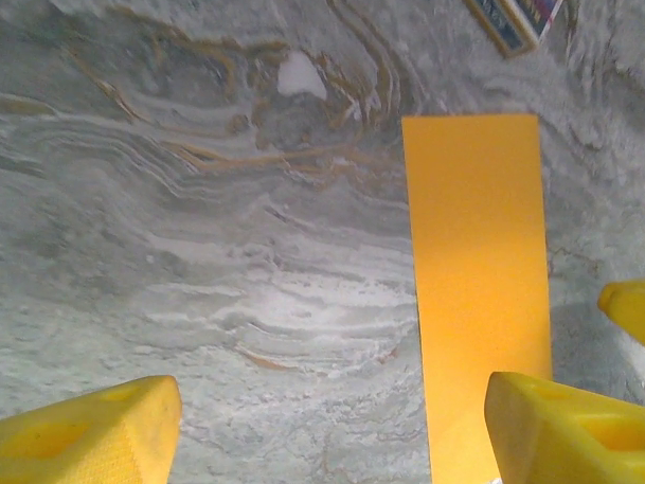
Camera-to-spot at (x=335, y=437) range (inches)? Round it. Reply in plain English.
Its depth is about 7 inches.
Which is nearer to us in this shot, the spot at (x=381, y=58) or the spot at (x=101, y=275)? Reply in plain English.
That's the spot at (x=101, y=275).
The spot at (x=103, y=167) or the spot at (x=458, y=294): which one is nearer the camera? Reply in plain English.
The spot at (x=103, y=167) is closest.
